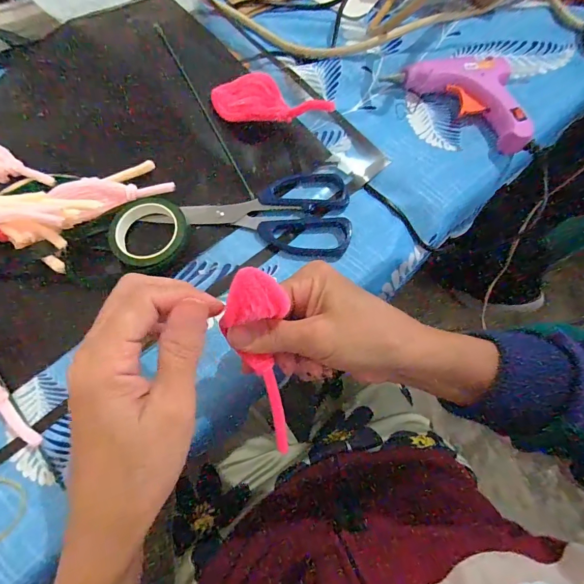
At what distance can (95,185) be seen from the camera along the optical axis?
29.3cm

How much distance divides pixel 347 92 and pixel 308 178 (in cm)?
10.7

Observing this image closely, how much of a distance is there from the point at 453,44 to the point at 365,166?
0.648ft

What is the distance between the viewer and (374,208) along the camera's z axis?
12.29 inches

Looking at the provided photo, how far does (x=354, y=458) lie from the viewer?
0.447 m

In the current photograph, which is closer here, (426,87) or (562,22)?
(426,87)

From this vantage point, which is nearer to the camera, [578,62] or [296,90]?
[296,90]

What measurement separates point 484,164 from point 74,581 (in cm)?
40.2

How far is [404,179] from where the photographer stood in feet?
1.060

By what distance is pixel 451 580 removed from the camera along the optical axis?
0.204 m

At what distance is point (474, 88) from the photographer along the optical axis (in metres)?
0.342

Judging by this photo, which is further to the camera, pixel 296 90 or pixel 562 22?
pixel 562 22

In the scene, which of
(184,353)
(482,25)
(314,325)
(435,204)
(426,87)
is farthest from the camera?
(482,25)

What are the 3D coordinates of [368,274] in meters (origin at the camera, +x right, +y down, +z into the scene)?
(0.062, -0.014, 0.295)

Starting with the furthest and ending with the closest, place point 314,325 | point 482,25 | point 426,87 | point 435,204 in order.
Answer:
1. point 482,25
2. point 426,87
3. point 435,204
4. point 314,325

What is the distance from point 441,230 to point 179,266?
22.4cm

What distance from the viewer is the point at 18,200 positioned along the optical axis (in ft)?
0.871

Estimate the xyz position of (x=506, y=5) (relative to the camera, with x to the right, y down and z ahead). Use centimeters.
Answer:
(24.5, -32.6, 41.5)

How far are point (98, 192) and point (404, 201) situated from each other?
0.833 ft

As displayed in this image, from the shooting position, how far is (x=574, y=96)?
381 millimetres

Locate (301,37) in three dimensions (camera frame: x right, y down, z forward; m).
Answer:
(0.010, -0.268, 0.384)

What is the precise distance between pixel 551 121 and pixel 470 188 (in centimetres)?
14.0

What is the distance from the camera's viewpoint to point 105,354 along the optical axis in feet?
0.499
